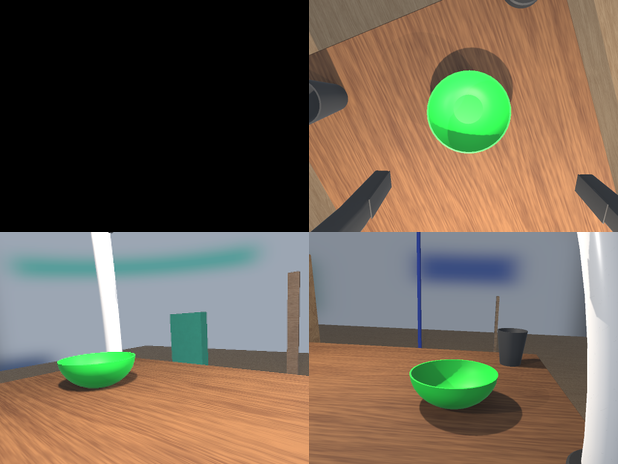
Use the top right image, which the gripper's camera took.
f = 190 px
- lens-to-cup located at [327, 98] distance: 355 millimeters.
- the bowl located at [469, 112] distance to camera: 436 millimeters.
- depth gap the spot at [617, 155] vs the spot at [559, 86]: 701 millimeters.
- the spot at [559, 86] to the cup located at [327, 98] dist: 477 millimeters.
